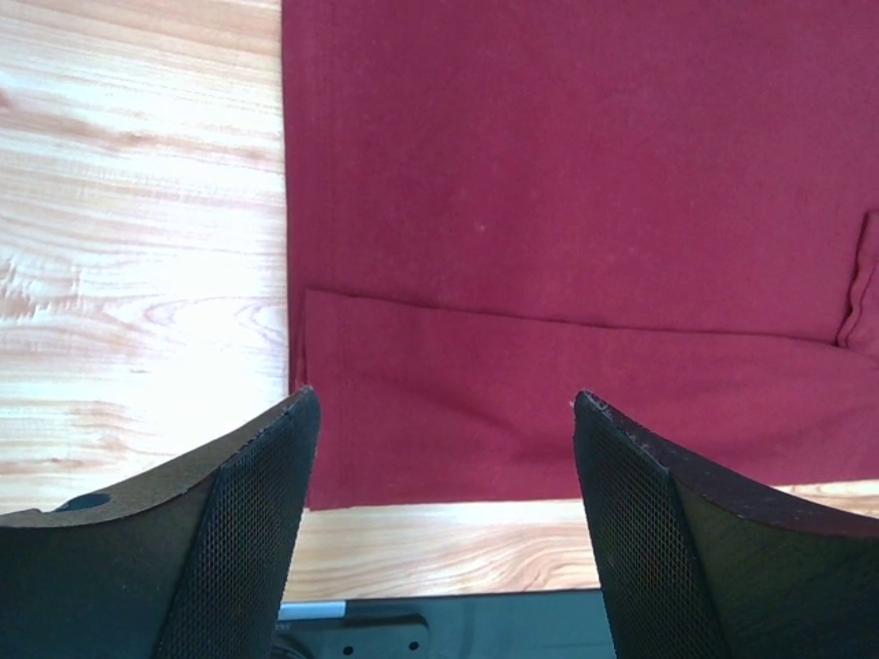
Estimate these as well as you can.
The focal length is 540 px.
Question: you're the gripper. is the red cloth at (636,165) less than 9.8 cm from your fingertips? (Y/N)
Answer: N

